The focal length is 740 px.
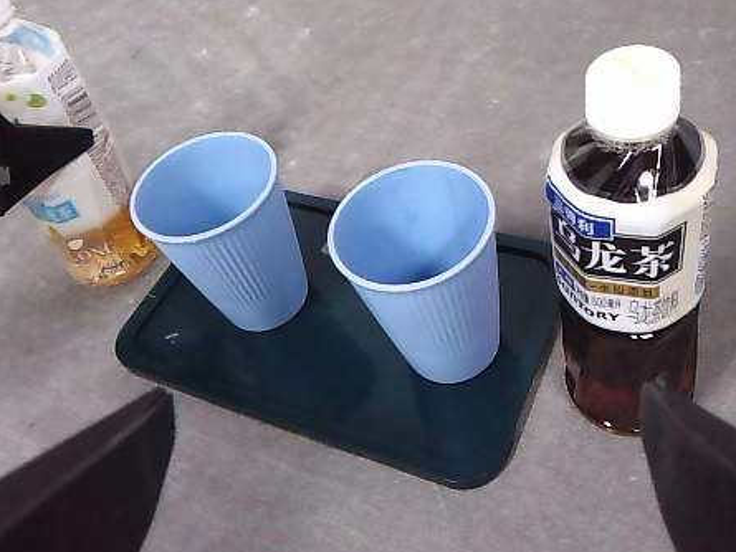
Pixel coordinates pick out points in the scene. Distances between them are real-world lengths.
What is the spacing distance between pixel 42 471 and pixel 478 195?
0.949 ft

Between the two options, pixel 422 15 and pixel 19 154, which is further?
pixel 422 15

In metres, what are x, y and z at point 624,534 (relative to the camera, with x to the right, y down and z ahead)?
(0.120, 0.120, 0.351)

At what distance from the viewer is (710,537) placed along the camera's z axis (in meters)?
0.099

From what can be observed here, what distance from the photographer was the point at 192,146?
0.432m

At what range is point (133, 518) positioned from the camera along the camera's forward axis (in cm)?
11.1

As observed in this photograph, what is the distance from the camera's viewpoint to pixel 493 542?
364mm

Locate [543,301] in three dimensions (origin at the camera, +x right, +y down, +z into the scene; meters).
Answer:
(0.102, 0.015, 0.431)

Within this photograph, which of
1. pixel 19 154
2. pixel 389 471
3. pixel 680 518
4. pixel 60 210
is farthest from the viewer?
pixel 60 210

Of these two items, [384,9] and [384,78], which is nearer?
[384,78]

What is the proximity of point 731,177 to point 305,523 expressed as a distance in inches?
12.80

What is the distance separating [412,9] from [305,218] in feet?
0.809

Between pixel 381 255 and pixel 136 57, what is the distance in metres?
0.424

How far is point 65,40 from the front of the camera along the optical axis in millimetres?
758

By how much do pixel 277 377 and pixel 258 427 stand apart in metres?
0.031

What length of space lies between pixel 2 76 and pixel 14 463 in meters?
0.225

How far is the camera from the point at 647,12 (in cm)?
56.6

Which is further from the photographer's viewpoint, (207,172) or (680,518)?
(207,172)

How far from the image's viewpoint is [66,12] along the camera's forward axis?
792mm

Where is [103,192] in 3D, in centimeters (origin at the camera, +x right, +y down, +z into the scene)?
(-16.8, -5.4, 48.2)

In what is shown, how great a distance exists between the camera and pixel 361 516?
388 millimetres

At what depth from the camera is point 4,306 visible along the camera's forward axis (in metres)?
0.546

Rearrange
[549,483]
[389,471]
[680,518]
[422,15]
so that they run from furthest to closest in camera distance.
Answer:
[422,15] > [389,471] > [549,483] > [680,518]
